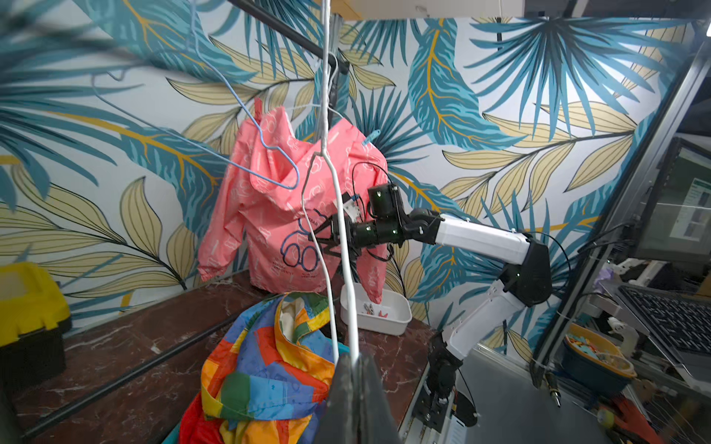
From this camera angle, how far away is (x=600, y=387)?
75.1 centimetres

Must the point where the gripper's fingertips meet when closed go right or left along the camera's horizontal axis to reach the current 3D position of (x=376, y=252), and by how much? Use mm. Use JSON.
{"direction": "right", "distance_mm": 62}

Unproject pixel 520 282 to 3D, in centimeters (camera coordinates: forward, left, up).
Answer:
(50.7, -33.7, -11.7)

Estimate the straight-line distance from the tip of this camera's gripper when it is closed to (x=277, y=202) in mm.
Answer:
478

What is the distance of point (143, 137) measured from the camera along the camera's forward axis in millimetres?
623

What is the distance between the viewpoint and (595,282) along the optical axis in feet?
2.251

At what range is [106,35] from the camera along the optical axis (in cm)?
51.9

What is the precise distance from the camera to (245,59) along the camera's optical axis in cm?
77.5

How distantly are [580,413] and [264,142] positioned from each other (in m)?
1.093

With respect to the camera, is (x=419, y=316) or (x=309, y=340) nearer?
(x=309, y=340)

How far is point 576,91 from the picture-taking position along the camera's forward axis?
2.164 ft

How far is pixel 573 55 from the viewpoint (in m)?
0.650

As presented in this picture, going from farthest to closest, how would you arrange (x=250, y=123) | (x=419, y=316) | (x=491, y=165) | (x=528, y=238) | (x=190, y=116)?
1. (x=419, y=316)
2. (x=491, y=165)
3. (x=190, y=116)
4. (x=250, y=123)
5. (x=528, y=238)

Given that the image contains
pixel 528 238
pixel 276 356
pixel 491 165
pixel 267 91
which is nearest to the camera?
pixel 276 356

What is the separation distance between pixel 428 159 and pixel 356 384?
88.1cm

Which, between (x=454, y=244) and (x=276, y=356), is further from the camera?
(x=454, y=244)

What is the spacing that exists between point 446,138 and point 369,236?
0.491m

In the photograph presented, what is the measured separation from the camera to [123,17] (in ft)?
1.743

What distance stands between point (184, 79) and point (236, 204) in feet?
1.176

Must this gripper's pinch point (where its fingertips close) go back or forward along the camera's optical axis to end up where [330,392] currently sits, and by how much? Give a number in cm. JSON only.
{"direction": "back", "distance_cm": 2.2}

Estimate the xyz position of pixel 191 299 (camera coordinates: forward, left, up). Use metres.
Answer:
(0.768, 0.505, -0.227)

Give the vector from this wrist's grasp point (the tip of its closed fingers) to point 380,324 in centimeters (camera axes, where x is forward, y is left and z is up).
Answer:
(70.9, -8.1, -26.4)

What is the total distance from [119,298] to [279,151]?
0.589m

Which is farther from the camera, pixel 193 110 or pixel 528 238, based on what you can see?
pixel 193 110

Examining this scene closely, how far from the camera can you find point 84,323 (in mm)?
624

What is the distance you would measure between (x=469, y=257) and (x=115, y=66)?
107.0 centimetres

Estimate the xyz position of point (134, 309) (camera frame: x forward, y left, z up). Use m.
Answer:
(0.708, 0.628, -0.236)
